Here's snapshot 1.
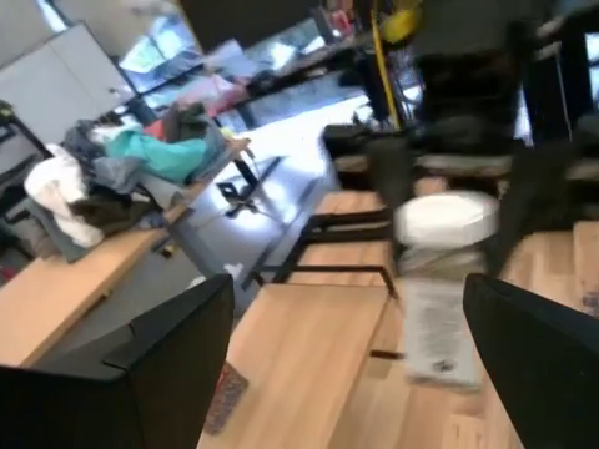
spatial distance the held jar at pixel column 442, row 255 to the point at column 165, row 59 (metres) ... 4.74
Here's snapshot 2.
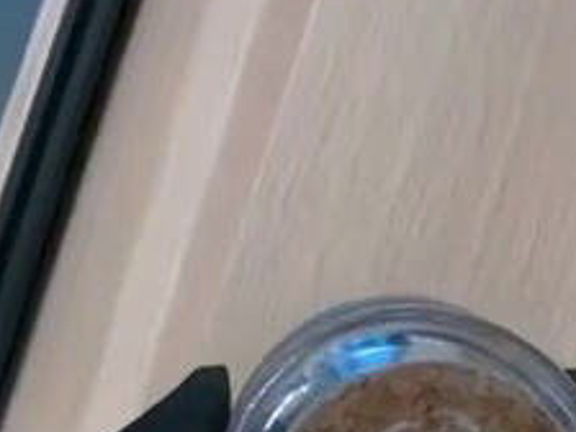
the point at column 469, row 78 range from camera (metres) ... 0.17
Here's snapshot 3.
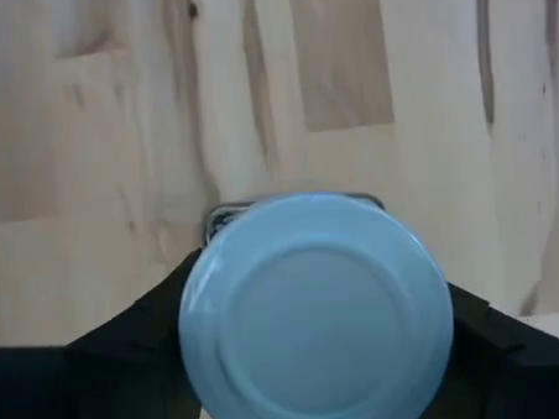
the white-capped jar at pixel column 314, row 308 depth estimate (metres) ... 0.07
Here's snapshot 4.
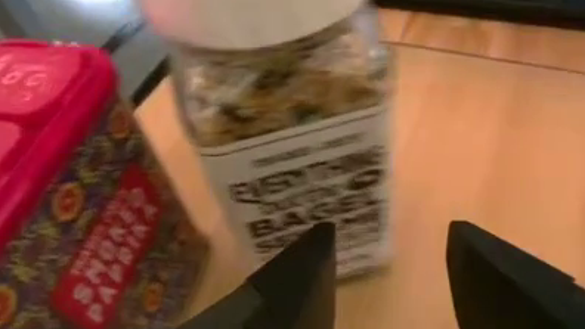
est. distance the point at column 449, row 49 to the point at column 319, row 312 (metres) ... 0.42
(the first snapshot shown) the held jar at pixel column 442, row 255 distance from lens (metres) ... 0.20
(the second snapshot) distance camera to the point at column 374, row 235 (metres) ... 0.17
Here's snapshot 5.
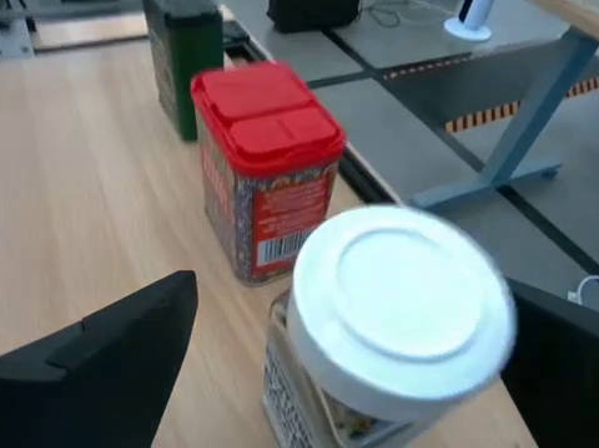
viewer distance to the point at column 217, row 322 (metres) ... 0.19
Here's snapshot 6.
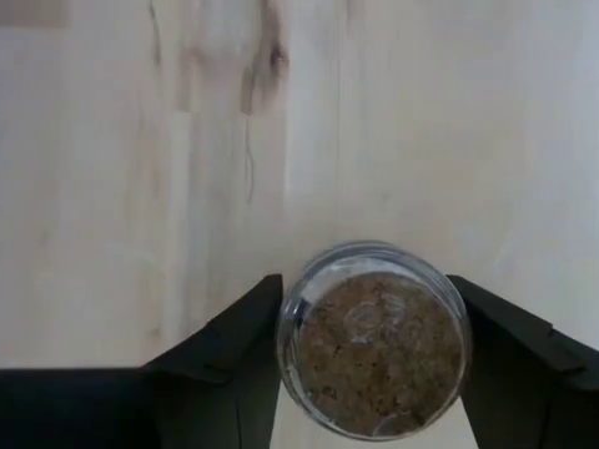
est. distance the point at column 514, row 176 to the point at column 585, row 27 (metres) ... 0.07
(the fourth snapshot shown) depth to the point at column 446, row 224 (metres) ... 0.33
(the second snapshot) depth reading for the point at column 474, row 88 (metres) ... 0.17
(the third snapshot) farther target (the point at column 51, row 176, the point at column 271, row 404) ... point at column 51, row 176
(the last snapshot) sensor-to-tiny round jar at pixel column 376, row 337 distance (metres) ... 0.08
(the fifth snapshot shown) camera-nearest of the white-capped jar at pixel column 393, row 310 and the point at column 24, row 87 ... white-capped jar at pixel column 393, row 310
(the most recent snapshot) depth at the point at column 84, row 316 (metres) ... 0.16
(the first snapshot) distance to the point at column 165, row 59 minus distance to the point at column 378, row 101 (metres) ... 1.71
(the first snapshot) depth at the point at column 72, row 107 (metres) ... 4.13
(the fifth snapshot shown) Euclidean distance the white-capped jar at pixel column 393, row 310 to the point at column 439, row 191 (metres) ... 1.51
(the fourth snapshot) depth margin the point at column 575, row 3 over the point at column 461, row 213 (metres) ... 0.10
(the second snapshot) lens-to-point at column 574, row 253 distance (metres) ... 0.16
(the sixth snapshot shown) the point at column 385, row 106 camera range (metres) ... 0.16
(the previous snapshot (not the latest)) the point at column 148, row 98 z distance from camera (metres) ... 0.30
